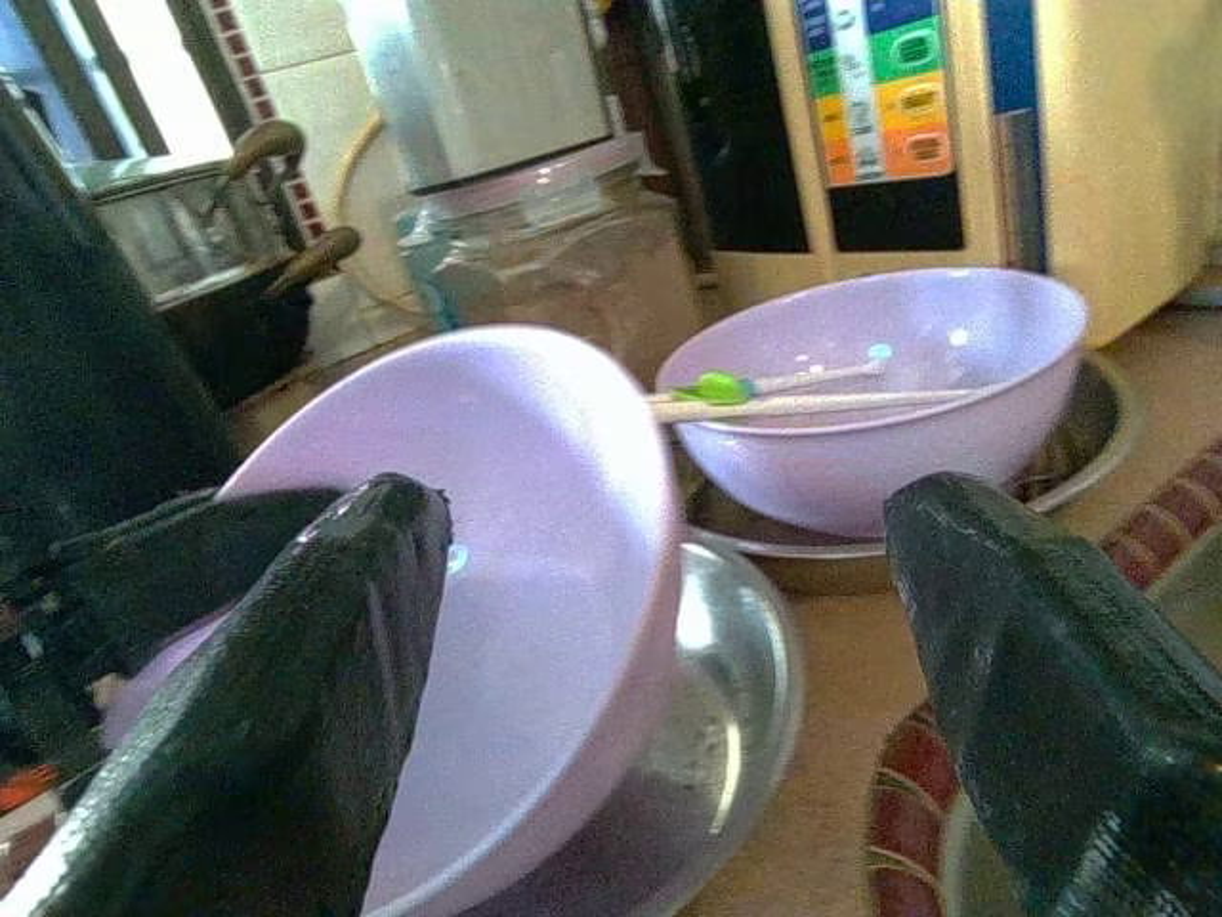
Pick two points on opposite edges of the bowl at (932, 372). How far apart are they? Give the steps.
Actual size ~ 13.1 cm
Edge pixels: (703, 469), (1086, 307)
Size in pixels = sqrt((1086 - 703)**2 + (469 - 307)**2) = 416 px
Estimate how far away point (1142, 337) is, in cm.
34.6
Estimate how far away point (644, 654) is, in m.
0.13
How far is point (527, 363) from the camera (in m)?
0.20
